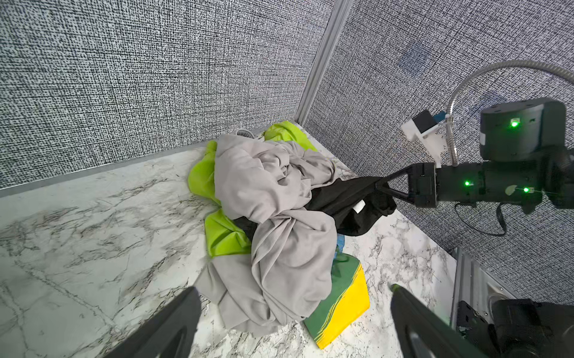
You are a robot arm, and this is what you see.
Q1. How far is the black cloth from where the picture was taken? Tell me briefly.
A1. 38.4 cm.

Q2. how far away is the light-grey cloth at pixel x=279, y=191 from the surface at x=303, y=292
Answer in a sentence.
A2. I get 15.6 cm.

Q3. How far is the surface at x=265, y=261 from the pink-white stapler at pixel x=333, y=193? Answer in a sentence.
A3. I can't spot any pink-white stapler.

